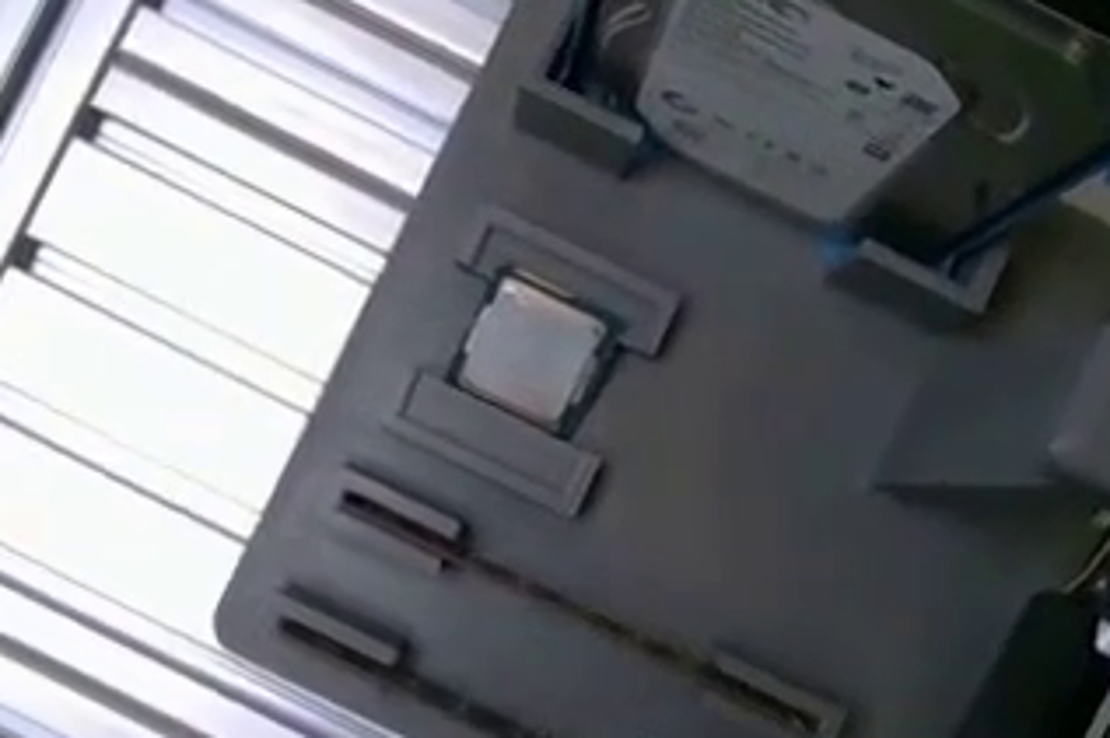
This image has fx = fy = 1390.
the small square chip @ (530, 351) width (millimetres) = 36
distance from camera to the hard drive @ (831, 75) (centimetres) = 27
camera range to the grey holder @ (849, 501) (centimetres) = 37
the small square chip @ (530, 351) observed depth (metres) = 0.36
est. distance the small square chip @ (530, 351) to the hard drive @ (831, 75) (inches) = 4
